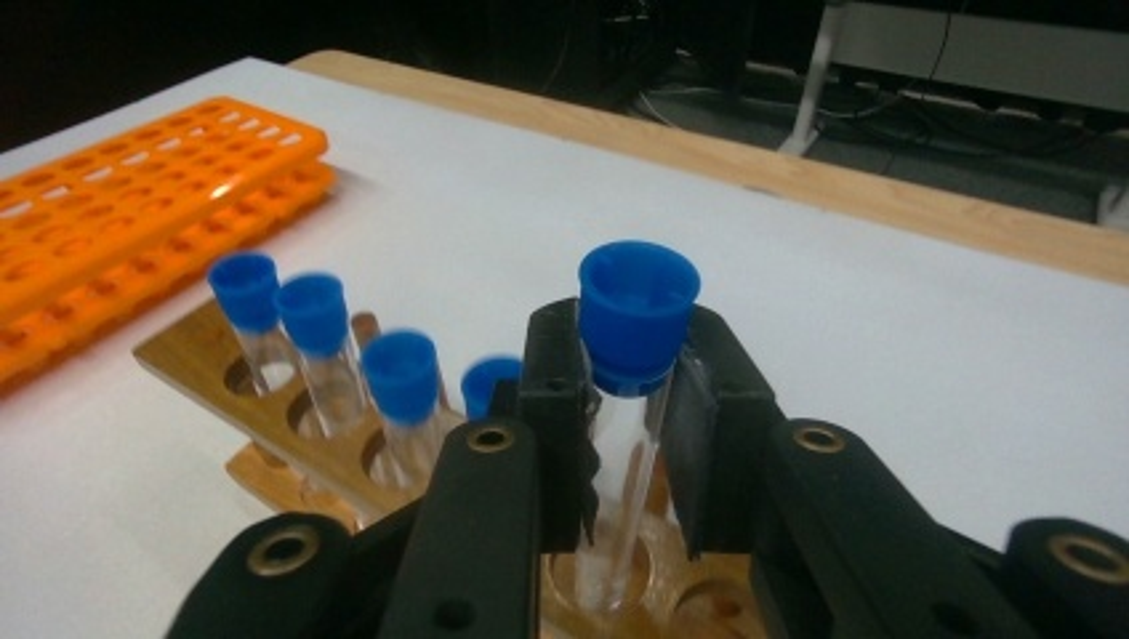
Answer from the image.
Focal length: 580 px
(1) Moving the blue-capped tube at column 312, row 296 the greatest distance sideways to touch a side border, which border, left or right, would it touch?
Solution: right
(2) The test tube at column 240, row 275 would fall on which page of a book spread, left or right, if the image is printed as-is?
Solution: left
